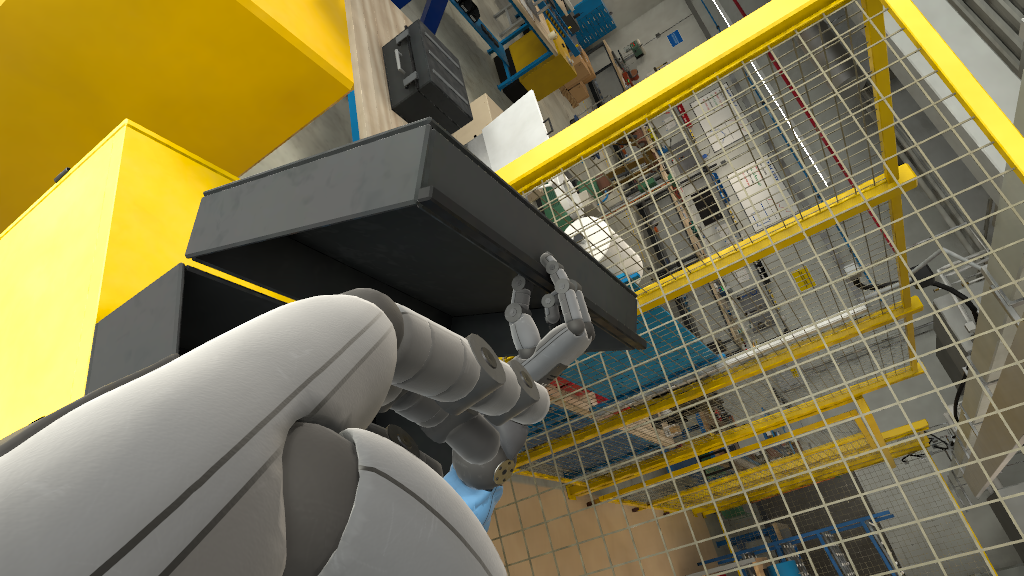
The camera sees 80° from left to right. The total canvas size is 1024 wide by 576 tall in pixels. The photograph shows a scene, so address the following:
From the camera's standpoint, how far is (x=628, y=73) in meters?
13.693

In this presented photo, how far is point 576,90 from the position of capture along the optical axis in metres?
11.390

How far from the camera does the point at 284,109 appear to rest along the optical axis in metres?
1.624

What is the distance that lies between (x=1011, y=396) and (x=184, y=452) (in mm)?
3096

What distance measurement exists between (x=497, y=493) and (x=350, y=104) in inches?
107.88

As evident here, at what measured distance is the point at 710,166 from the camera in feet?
40.273

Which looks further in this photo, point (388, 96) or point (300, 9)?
point (388, 96)

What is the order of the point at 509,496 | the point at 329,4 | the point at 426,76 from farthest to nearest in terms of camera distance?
the point at 509,496 > the point at 426,76 > the point at 329,4

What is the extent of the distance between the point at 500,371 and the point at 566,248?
1.915 feet

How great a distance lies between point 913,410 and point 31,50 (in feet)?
35.304

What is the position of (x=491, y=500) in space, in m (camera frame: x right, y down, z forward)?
(-0.022, 0.231, 0.665)

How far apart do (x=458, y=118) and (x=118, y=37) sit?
2.045 m

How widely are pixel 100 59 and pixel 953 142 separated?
522.6 cm

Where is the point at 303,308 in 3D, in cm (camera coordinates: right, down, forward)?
(-3.8, 0.4, 11.3)

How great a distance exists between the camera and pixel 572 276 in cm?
75.9

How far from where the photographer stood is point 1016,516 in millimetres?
6615

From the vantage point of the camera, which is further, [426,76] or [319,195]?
[426,76]

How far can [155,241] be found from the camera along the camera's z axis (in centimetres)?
91.7

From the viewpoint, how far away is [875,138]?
10769mm

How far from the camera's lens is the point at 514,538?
12.074 feet

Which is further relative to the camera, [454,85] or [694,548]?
[694,548]

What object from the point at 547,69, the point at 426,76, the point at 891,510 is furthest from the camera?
the point at 891,510

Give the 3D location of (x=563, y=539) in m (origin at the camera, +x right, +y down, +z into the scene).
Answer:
(0.350, 1.709, 4.168)
